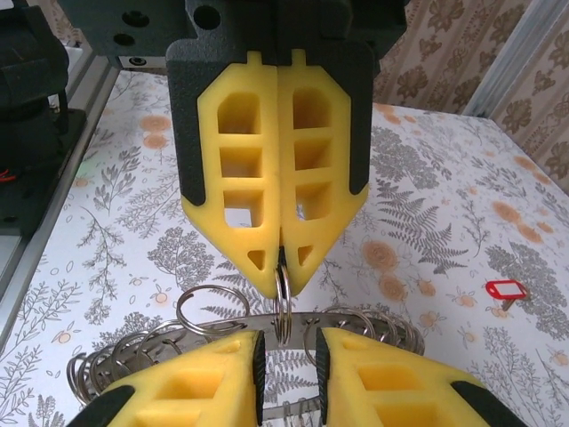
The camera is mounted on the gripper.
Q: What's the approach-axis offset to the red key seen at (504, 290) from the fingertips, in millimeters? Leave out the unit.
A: 232
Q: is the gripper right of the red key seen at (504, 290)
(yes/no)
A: no
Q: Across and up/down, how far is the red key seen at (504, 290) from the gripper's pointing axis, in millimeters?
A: right 237; down 162
